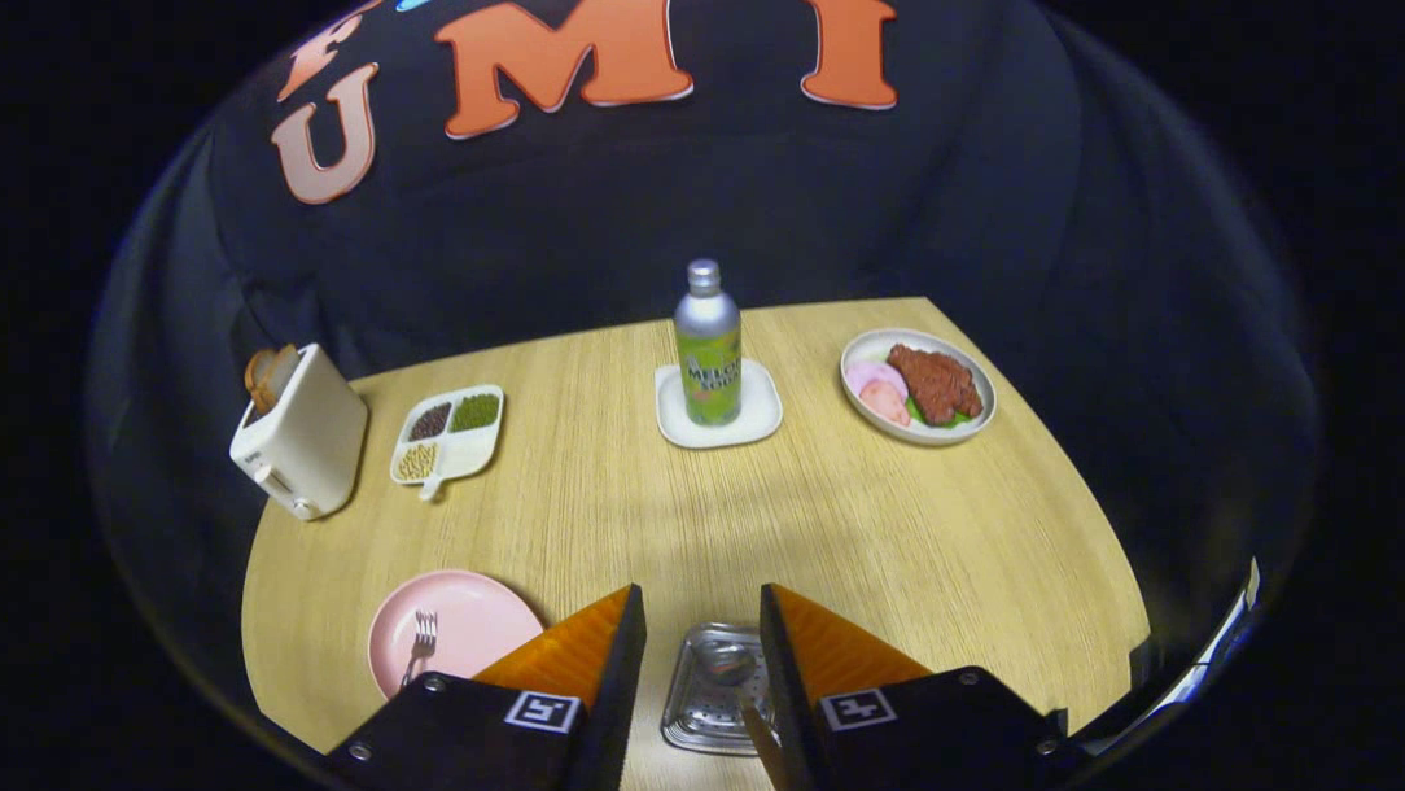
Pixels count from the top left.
Between the food plate near <867, 350> and the green bottle near <707, 315>, the greater distance from the camera belongs to the food plate.
The green bottle near <707, 315> is roughly 6 centimetres across.
Measured in 3D, the distance from the green bottle near <707, 315> to the food plate near <867, 350> is 27 centimetres.
